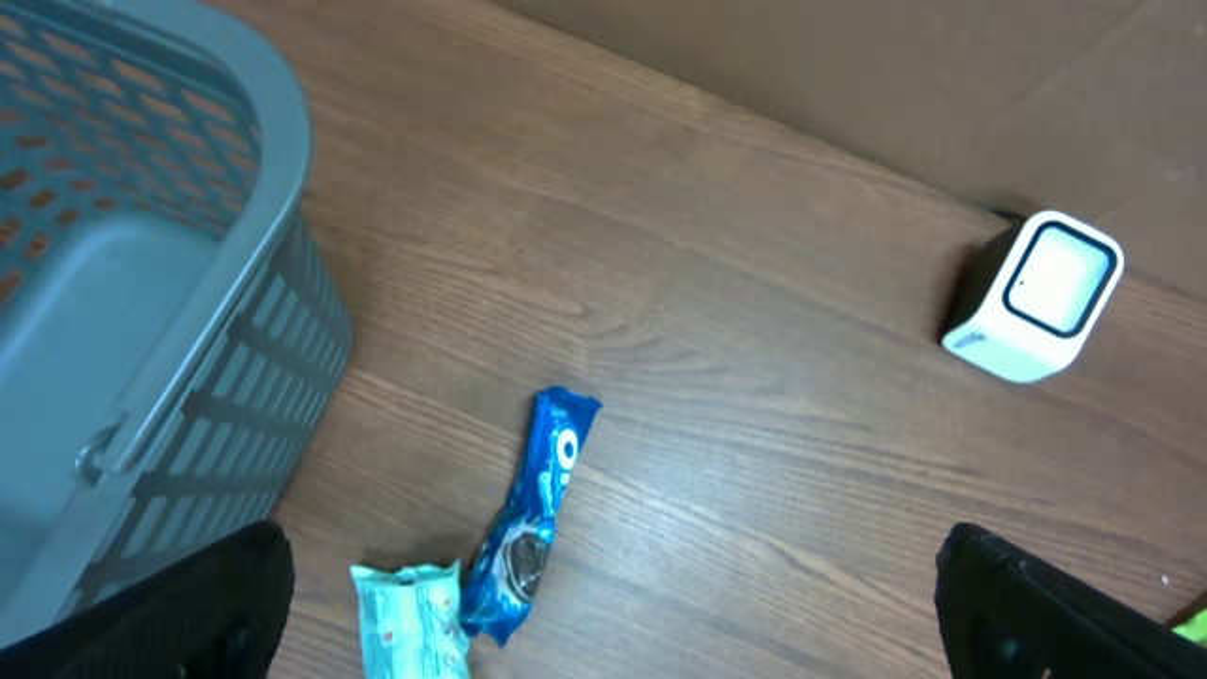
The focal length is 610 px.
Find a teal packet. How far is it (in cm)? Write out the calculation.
Pixel: (408, 600)
Opposite edges: (361, 624), (457, 620)
Apparent size = sqrt((457 - 361)^2 + (624 - 620)^2) = 96 px
Physical size: about 6.6 cm
Depth = focal length * physical size / apparent size = 610 * 6.6 / 96 = 41.9 cm
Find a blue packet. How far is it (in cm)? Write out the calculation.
Pixel: (510, 566)
Opposite edges: (485, 630), (574, 393)
Apparent size = sqrt((574 - 485)^2 + (630 - 393)^2) = 253 px
Physical size: about 17.8 cm
Depth = focal length * physical size / apparent size = 610 * 17.8 / 253 = 42.9 cm
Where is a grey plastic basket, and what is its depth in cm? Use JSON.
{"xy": [178, 331], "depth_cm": 21.4}
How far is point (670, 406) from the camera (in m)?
0.507
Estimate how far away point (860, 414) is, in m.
0.528
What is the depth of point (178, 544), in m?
0.291
